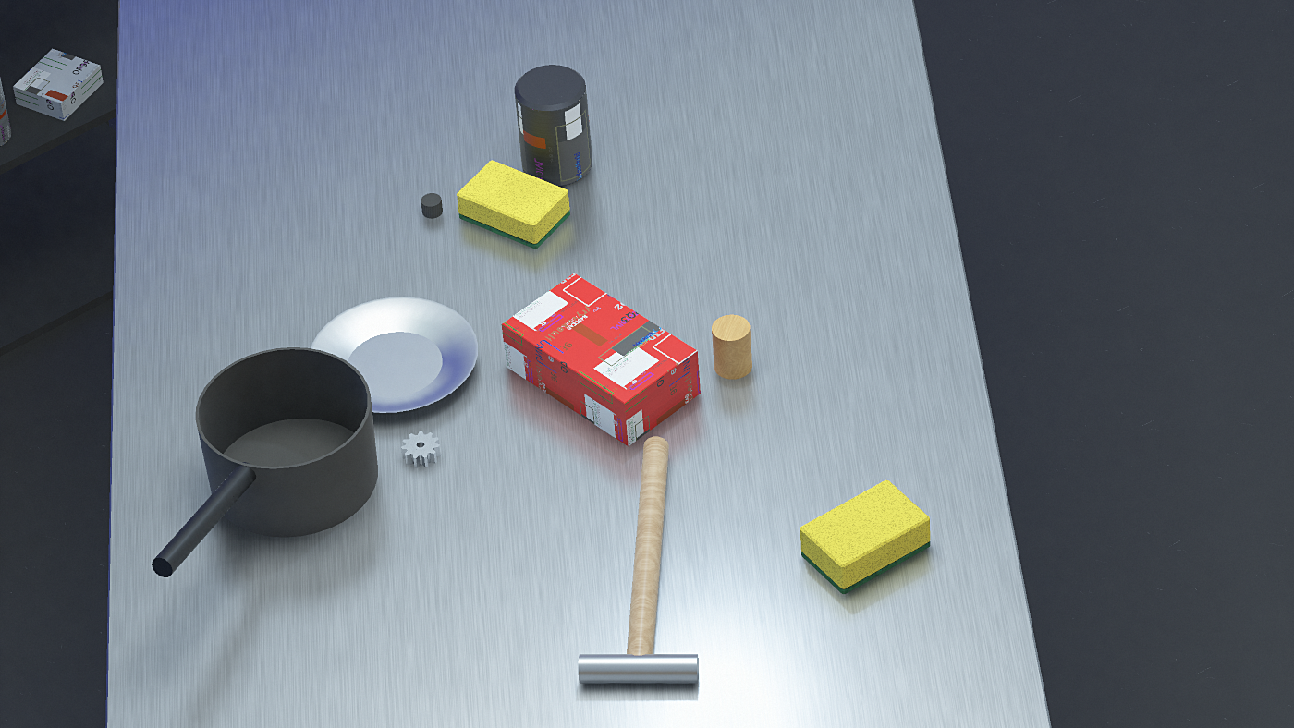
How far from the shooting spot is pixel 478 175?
15.467 ft

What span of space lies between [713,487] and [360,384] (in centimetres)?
35.7

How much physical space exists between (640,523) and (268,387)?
1.341 ft

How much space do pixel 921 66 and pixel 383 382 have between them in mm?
723

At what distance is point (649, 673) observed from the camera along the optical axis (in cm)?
420.5

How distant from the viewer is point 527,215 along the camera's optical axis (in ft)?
15.30

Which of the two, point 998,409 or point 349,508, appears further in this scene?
point 998,409

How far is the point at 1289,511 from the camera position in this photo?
18.467 ft

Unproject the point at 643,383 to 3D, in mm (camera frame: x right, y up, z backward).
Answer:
(-3, -19, -4433)

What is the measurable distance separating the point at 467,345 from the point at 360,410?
0.16 meters

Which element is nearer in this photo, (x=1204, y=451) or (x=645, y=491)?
(x=645, y=491)

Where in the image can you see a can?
[554, 124]

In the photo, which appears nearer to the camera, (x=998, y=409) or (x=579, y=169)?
(x=579, y=169)

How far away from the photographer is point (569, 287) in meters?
4.54

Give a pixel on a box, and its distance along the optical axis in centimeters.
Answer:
[601, 358], 446.3 centimeters

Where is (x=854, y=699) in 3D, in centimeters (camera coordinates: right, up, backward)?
(19.1, -30.9, -419.2)

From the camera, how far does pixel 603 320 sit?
14.778 ft

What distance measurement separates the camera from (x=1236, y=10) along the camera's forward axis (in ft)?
20.84

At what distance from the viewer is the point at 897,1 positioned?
194.47 inches
